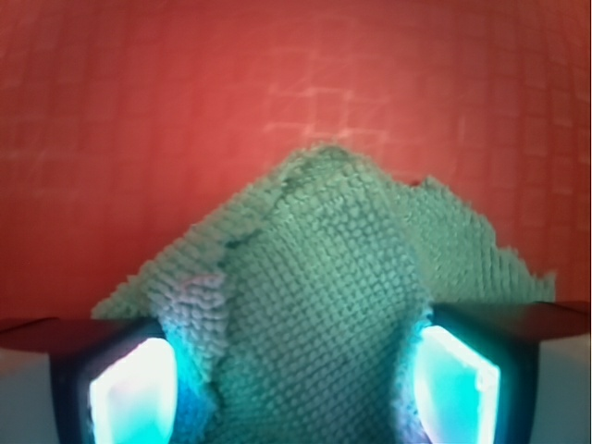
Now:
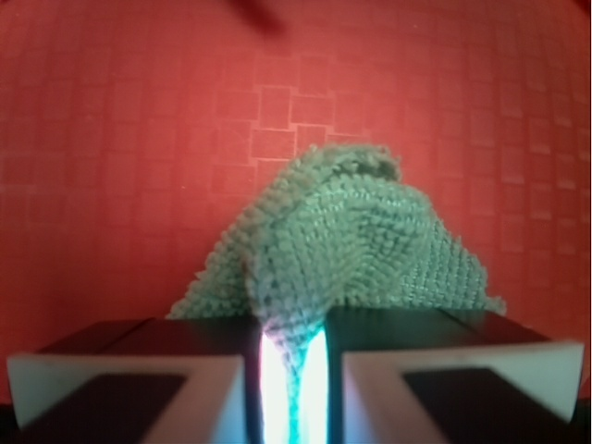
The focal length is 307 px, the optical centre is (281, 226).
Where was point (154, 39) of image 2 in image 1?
out of view
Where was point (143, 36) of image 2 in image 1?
out of view
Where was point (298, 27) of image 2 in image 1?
out of view
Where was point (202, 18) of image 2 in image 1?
out of view
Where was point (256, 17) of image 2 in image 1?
out of view
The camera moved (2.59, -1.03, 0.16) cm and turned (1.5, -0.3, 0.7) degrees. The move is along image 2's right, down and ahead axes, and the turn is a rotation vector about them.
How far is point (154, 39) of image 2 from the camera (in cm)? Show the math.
Match in image 1: out of view, so can't triangulate
Depth by eye ≈ 6.8 cm
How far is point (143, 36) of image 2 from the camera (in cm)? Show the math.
Match in image 1: out of view, so can't triangulate
Depth by eye ≈ 6.8 cm
